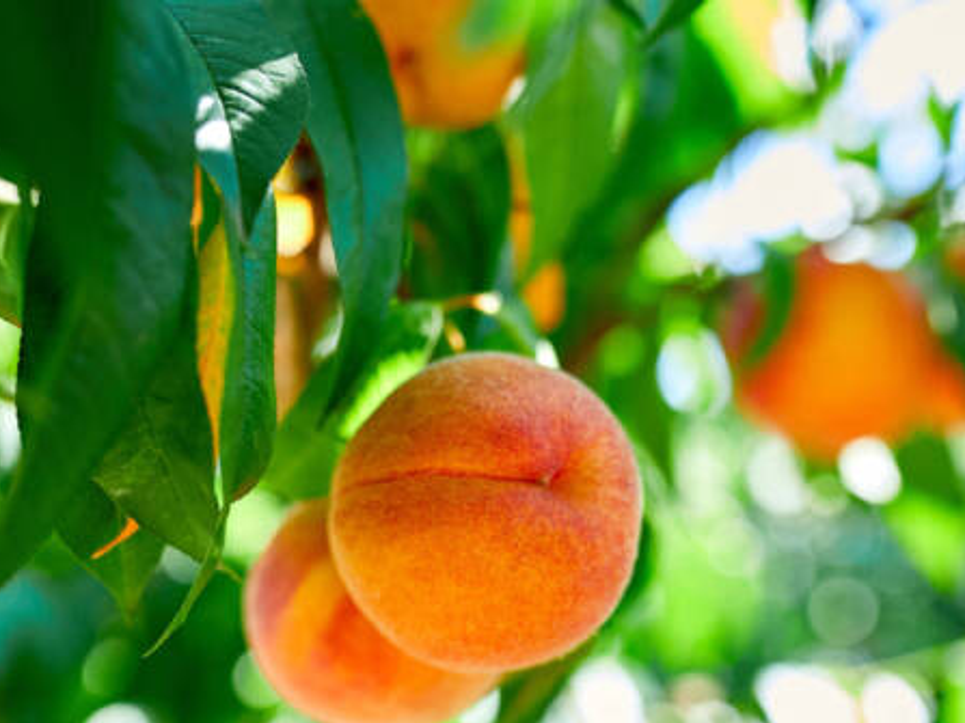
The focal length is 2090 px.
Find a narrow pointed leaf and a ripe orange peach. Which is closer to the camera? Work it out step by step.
Narrow pointed leaf: pixel (238, 344), depth ~ 39.7 cm
Ripe orange peach: pixel (486, 514), depth ~ 49.4 cm
Compare the depths: 39.7 < 49.4
Closer to the camera: narrow pointed leaf
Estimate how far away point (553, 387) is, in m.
0.515
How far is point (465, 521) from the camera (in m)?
0.493
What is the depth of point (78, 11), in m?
0.340
